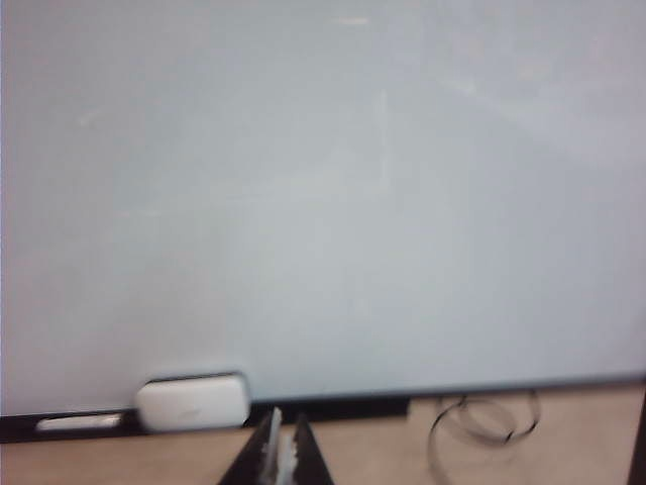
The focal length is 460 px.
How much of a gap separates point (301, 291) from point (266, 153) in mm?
156

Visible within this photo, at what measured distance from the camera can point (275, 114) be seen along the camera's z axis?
1.414ft

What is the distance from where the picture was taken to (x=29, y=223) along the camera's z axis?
19.27 inches

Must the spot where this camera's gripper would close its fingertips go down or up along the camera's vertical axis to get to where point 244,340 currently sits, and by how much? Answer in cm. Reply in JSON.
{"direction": "down", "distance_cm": 7.8}

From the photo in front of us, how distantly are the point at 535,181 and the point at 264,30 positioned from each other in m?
0.287

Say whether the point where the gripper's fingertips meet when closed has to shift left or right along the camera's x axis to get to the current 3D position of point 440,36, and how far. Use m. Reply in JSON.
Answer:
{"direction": "right", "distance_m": 0.105}

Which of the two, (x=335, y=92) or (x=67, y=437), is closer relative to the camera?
(x=335, y=92)

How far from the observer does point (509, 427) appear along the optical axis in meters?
0.642

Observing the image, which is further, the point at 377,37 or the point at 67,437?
the point at 67,437

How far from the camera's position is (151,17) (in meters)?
0.403

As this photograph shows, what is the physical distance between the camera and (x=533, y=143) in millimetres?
430

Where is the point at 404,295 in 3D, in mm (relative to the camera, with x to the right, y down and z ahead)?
(82, 59, 500)

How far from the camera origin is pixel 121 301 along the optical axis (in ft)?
1.713

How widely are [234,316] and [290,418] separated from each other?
145mm

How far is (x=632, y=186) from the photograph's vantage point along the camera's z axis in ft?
1.451

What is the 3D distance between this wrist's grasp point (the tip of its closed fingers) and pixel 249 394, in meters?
0.499

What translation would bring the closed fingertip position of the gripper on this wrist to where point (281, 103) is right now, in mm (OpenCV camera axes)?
(-35, -165, 331)

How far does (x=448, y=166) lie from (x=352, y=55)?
0.136m

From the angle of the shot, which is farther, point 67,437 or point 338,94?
point 67,437

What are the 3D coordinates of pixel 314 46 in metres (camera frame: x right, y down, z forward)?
(-0.013, -0.171, 0.406)

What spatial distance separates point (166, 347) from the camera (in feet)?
1.784

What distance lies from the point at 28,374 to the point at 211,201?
34.2 centimetres

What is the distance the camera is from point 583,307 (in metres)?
0.495

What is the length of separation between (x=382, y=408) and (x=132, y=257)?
13.19 inches

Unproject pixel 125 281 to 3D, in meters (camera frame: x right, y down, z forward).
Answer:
(-0.225, 0.045, 0.511)
